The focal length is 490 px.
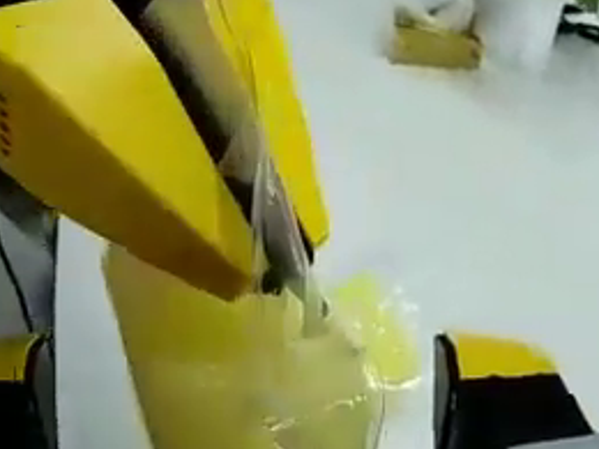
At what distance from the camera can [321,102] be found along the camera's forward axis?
23.08 inches

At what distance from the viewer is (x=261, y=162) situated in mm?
58

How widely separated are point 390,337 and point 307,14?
2.187ft

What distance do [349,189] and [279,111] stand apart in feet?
1.344

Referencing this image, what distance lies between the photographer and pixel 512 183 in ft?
1.545

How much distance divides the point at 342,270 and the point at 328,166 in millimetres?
137

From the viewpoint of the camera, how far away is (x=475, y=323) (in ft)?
1.175

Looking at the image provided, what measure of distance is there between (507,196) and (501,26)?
12.15 inches

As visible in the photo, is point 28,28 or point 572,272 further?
point 572,272

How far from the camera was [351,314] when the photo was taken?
0.324 metres

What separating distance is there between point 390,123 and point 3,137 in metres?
0.526

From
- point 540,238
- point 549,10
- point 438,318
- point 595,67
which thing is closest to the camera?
point 438,318

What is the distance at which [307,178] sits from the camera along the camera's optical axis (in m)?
0.064

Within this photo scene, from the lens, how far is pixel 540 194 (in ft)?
1.501

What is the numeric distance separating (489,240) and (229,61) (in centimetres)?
40.4

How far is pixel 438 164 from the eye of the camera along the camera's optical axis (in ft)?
1.625

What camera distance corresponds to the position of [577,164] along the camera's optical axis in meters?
0.488

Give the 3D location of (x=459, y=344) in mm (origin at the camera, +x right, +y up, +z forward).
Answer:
(38, -29, 109)

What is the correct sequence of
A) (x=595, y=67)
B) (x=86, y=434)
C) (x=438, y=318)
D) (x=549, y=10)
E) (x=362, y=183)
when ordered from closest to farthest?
(x=86, y=434), (x=438, y=318), (x=362, y=183), (x=549, y=10), (x=595, y=67)

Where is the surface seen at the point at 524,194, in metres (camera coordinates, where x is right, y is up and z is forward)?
(0.228, 0.021, 0.457)

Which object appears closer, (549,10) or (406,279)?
(406,279)

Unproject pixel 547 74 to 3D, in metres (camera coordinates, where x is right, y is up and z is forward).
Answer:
(0.375, 0.202, 0.633)

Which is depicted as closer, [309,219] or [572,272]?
[309,219]
